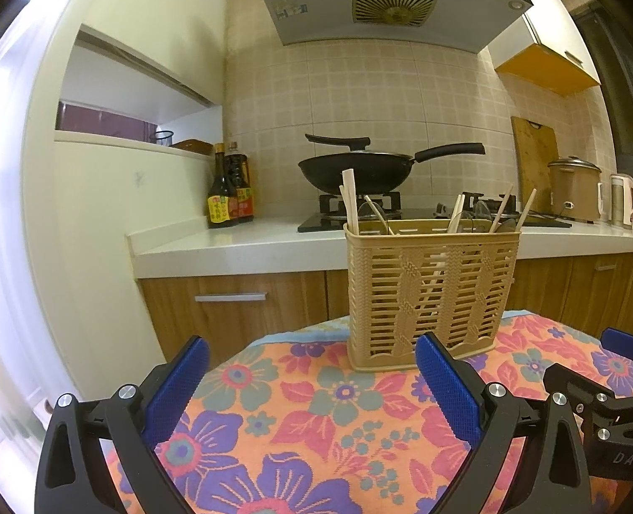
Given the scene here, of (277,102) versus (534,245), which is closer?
(534,245)

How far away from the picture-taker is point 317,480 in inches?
5.16

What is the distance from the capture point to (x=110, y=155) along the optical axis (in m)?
0.36

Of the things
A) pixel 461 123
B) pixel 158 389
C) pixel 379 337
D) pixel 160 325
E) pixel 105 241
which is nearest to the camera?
pixel 158 389

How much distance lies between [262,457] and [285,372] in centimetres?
10.9

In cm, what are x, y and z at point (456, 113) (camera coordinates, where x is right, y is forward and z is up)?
(58.0, 83.6, 60.3)

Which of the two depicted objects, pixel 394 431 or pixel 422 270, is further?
pixel 422 270

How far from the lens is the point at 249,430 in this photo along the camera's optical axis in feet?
0.58

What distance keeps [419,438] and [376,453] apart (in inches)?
1.50

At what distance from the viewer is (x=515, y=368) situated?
20.5 cm

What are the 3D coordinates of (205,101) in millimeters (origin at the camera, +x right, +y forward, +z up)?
(-436, 814, 622)

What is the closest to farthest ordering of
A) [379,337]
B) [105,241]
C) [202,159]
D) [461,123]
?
1. [379,337]
2. [105,241]
3. [202,159]
4. [461,123]

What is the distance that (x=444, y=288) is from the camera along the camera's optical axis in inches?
8.62

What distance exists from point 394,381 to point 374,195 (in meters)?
0.56

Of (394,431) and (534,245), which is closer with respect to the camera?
(394,431)

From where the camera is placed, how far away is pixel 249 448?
16.0cm

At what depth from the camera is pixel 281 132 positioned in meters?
0.92

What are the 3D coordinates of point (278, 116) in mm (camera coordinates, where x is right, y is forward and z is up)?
(-148, 905, 555)

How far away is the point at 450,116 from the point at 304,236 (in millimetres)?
886

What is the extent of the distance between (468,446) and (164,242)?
66.5 centimetres

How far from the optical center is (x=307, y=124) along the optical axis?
0.91 metres

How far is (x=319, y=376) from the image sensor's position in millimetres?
248

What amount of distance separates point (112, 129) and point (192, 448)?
149.7 cm
